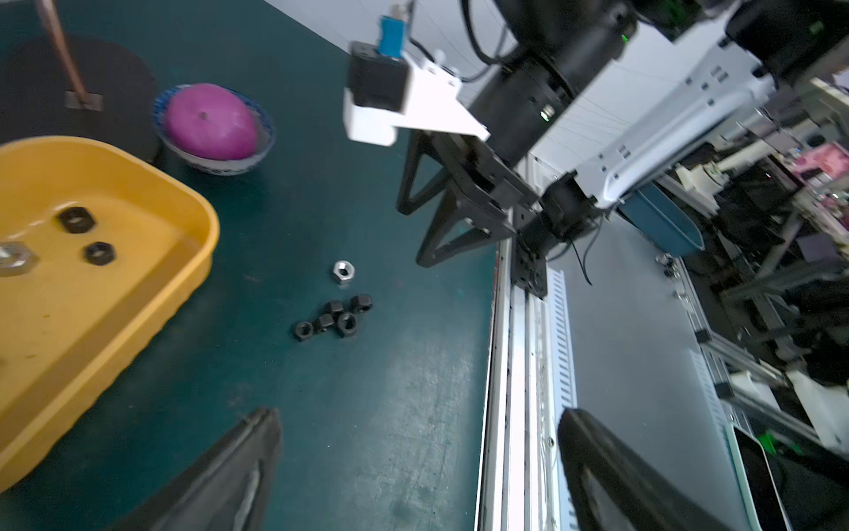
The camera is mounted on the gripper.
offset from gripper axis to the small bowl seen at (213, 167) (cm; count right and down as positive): -21.8, -2.6
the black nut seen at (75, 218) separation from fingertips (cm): 37.0
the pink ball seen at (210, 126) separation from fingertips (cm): 33.8
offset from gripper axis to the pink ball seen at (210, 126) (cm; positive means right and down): -20.9, -6.4
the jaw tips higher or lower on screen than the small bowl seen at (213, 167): lower
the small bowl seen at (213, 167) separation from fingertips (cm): 33.9
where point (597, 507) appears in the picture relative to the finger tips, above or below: below
